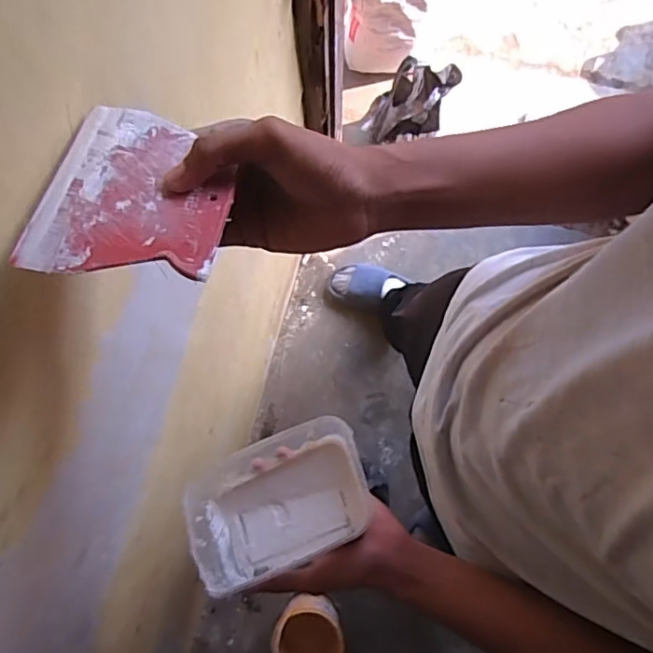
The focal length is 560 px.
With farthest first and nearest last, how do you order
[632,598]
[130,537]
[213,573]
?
[130,537] → [213,573] → [632,598]

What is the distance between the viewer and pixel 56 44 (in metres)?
0.31

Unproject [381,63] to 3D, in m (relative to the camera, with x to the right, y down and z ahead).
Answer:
(0.151, -0.725, 1.567)

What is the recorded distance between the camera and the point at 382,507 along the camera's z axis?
51.5 cm

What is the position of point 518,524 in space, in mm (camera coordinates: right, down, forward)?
(138, 143, 401)

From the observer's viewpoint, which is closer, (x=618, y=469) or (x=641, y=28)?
(x=618, y=469)

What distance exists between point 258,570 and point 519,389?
29.7 centimetres

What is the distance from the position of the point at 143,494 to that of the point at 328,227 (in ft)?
1.49

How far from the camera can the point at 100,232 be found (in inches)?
11.75

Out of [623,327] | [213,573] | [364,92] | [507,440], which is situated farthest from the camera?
[364,92]

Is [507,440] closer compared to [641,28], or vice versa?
[507,440]

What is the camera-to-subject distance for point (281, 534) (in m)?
0.53

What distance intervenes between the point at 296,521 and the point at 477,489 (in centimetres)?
18.2

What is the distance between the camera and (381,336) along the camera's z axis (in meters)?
1.42

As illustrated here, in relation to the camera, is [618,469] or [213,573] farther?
[213,573]

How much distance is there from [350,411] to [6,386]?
3.541ft

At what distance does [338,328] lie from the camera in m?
1.47

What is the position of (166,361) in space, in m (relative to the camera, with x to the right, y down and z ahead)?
(-0.180, 0.040, 0.628)

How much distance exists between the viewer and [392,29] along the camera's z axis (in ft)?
4.57

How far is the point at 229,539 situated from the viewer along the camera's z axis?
53.4 cm

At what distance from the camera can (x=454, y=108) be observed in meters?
1.57

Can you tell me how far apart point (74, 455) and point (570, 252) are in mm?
443

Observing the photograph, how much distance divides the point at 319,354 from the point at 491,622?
3.395 ft
